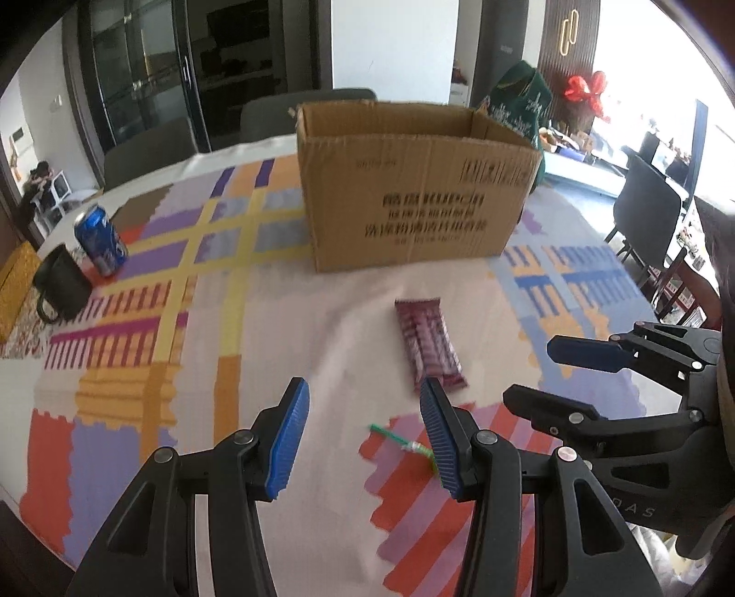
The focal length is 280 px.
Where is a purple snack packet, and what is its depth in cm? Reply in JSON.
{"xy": [429, 346], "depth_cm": 24.2}
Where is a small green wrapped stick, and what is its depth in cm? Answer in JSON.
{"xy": [404, 443], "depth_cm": 20.0}
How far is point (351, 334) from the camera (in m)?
0.258
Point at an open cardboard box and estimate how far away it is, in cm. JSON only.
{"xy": [413, 183], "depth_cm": 22.4}
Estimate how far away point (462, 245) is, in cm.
29.9
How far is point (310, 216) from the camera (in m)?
0.237
